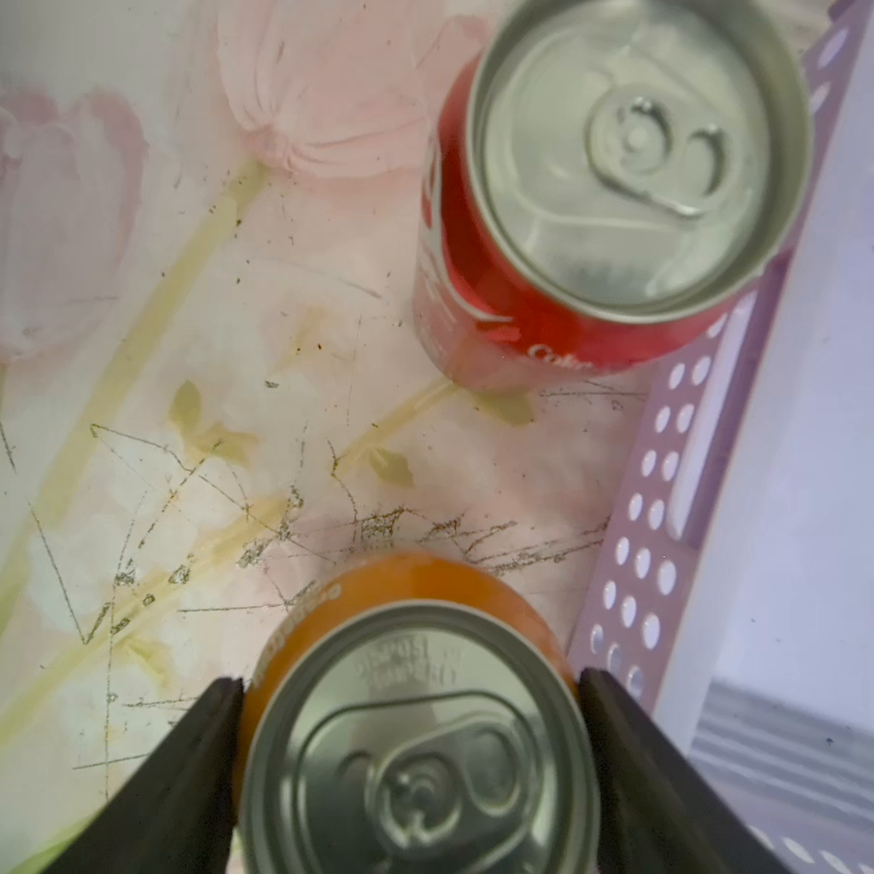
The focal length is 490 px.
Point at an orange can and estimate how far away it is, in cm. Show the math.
Position in the image: (415, 754)
Endpoints: (242, 713), (580, 713)
Size in pixels = 580 - 242 = 338 px
Physical size: about 5.7 cm
Distance from the camera = focal length * physical size / size in pixels = 490 * 5.7 / 338 = 8.3 cm
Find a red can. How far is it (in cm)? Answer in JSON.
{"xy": [619, 153], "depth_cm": 7.7}
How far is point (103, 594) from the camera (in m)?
0.190
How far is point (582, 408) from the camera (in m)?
0.192
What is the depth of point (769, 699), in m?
0.192
